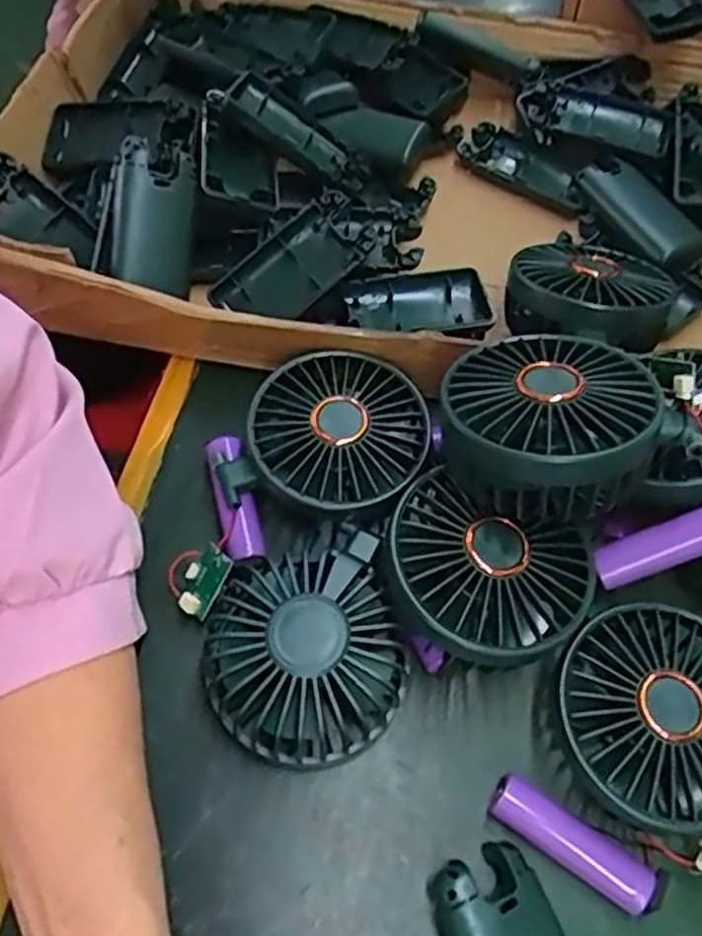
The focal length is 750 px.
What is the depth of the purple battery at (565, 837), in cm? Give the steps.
Endpoints: (496, 787), (658, 902)
Actual size ≈ 8.0 cm
Apparent size = √((658 − 496)² + (902 − 787)²) = 199 px
Distance from the camera = focal length × actual size / apparent size = 750 × 8.0 / 199 = 30.2 cm
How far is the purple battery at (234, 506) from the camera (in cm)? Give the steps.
Endpoints: (223, 435), (245, 560)
Actual size ≈ 6.2 cm
Apparent size = √((245 − 223)² + (560 − 435)²) = 127 px
Distance from the camera = focal length × actual size / apparent size = 750 × 6.2 / 127 = 36.6 cm
